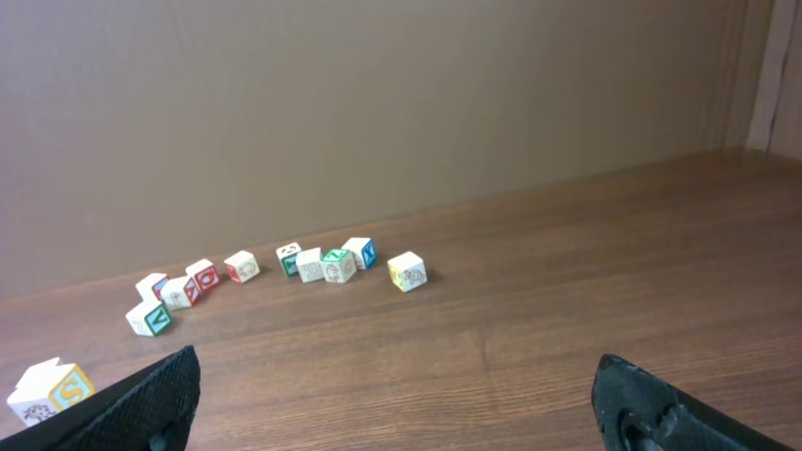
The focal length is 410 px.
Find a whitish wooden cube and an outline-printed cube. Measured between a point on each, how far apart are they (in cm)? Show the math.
Whitish wooden cube: pixel (54, 386), depth ≈ 28.2 cm
Outline-printed cube: pixel (338, 263), depth ≈ 48.6 cm
Difference across the image ≈ 18.3 cm
Depth difference = 48.6 - 28.2 = 20.4 cm
Distance = sqrt(difference across the image^2 + depth difference^2) = sqrt(18.3^2 + 20.4^2) = 27.4 cm
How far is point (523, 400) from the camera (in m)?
0.297
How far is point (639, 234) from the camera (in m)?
0.457
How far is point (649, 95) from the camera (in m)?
0.585
